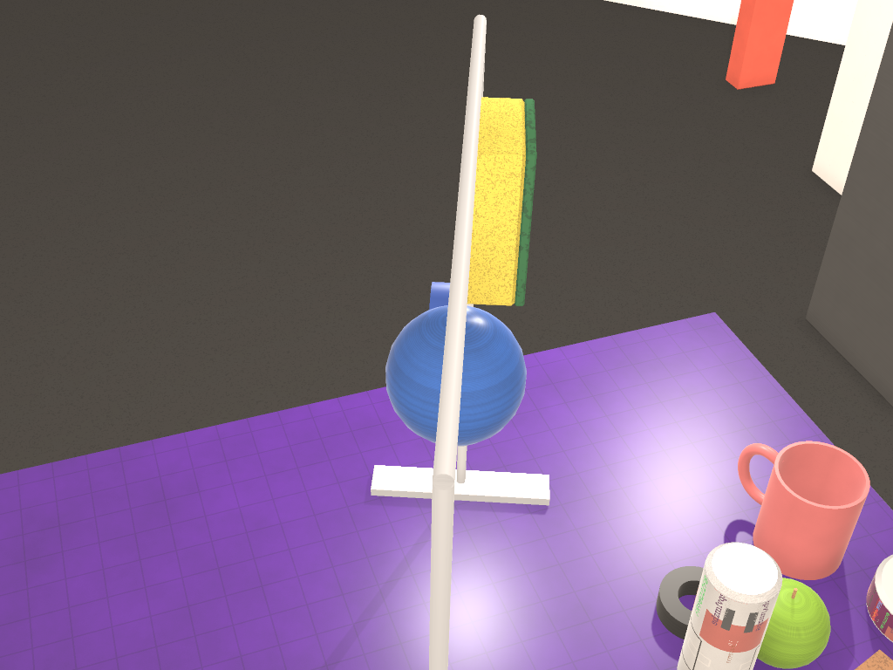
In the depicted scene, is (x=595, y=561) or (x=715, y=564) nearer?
(x=715, y=564)

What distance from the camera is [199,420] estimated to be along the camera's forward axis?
2.10m

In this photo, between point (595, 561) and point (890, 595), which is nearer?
point (890, 595)

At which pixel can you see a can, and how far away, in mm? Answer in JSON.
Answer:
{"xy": [731, 609], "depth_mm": 741}

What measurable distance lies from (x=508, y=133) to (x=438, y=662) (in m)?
0.31

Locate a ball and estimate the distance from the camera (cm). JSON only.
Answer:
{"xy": [481, 375], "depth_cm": 48.0}

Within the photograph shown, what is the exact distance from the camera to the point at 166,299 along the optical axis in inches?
94.36

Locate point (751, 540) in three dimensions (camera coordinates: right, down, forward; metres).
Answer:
(0.266, 0.179, 0.943)

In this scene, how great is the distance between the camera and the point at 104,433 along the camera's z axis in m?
2.07

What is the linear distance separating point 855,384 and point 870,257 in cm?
26.8

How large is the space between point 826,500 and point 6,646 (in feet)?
2.26

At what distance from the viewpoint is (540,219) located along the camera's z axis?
267.9 cm

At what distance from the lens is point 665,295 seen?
2447 mm

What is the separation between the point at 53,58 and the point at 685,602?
3007mm

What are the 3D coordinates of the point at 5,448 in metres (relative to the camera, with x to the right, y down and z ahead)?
(-0.829, 0.214, 2.032)

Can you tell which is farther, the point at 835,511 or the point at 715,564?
the point at 835,511

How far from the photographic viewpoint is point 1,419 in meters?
2.09

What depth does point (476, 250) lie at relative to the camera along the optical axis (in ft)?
2.13

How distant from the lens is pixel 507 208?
24.79 inches
